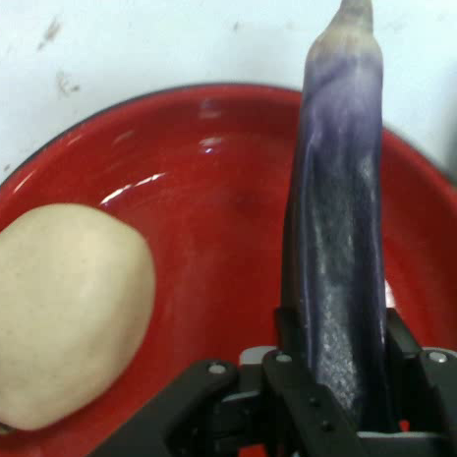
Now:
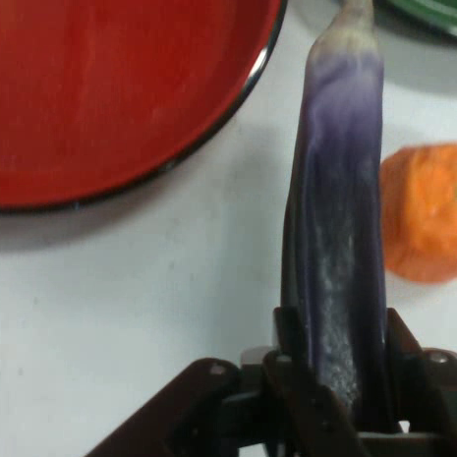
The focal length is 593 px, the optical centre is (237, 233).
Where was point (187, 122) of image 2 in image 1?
out of view
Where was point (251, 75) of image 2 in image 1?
out of view
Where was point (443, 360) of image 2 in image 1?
on the gripper
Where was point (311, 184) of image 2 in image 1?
moved
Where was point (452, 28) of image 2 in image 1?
out of view
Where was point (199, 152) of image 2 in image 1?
out of view
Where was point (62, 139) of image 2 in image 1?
out of view
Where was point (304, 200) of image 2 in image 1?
moved
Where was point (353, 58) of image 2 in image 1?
moved
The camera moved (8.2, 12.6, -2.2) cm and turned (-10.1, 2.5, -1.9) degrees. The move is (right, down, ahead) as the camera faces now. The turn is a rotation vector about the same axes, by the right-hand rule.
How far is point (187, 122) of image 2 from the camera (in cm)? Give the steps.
Match in image 1: out of view, so can't triangulate
Depth by eye ≈ 27.8 cm
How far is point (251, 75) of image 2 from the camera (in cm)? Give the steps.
Match in image 1: out of view, so can't triangulate
Depth by eye ≈ 26.6 cm
